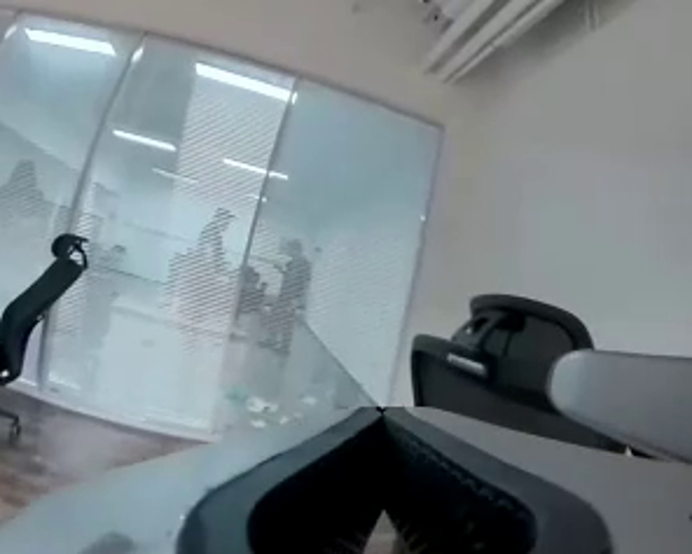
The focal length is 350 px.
Point (681,195) has a depth from the camera of 39.1 inches.
Point (562,534) is at a depth of 1.8 inches.
The depth of point (569,183) is 61.0 inches.
